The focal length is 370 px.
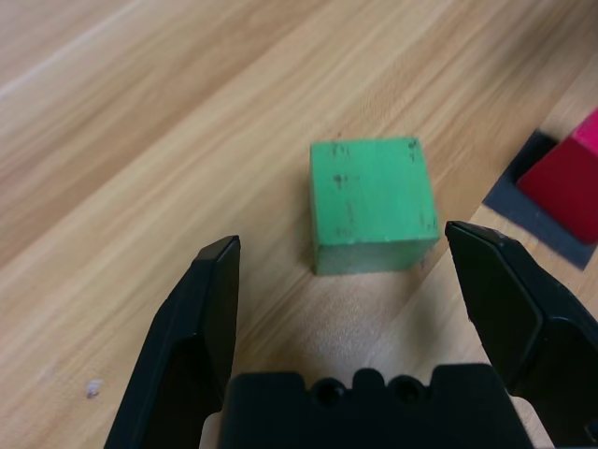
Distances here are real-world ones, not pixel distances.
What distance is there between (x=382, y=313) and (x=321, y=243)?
5.6 centimetres

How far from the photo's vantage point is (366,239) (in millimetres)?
131

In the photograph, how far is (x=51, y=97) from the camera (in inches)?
8.35

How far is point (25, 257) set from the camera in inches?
6.90

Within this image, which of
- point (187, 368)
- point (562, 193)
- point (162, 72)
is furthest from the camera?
point (162, 72)

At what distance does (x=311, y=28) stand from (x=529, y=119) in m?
0.14

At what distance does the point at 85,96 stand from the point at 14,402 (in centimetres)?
16.0

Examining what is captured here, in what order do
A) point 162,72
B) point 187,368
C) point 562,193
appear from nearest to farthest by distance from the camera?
point 187,368 → point 562,193 → point 162,72

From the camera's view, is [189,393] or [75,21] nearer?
[189,393]

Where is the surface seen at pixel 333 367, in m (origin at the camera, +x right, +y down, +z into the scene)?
(0.014, 0.060, 0.157)

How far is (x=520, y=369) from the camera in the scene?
0.08m

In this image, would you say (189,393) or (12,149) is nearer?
(189,393)

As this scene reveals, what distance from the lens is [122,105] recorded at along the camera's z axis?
21.1 cm

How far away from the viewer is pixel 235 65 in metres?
0.22

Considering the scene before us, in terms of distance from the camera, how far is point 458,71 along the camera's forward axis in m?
0.22

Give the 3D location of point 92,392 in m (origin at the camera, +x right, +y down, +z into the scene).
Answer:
(-0.086, 0.069, 0.152)

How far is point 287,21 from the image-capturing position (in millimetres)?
234

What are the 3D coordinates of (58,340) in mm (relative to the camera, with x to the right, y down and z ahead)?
(-106, 50, 161)

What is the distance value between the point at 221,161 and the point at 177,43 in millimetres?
92

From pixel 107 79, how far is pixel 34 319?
0.457 ft

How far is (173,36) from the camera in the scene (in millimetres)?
230

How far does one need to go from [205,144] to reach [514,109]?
17.4 centimetres

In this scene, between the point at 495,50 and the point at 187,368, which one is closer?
the point at 187,368
